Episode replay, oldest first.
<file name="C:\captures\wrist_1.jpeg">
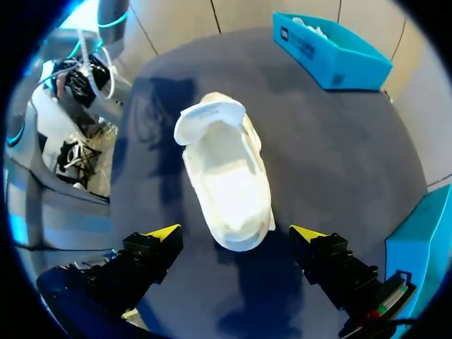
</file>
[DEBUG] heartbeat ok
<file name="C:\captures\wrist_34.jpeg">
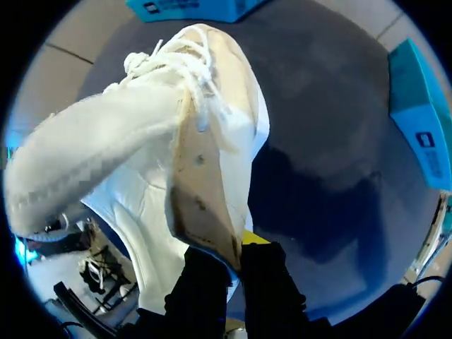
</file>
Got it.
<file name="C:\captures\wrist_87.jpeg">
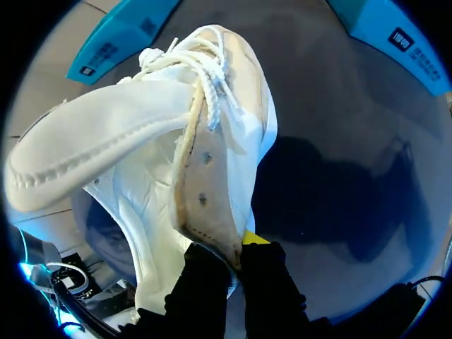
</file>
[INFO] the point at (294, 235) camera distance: 16.6 cm
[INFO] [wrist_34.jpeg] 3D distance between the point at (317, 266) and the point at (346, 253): 7.2 cm
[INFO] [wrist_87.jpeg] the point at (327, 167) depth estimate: 15.2 cm
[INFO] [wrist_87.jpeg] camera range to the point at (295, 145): 15.9 cm
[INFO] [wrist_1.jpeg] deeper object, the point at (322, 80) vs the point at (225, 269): the point at (322, 80)
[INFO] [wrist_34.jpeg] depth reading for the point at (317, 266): 22.2 cm
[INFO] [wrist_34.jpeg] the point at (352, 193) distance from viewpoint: 20.5 cm
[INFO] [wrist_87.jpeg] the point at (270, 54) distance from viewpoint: 15.5 cm
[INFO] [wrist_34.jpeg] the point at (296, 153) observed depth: 21.3 cm
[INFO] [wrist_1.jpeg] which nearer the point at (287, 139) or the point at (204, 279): the point at (204, 279)
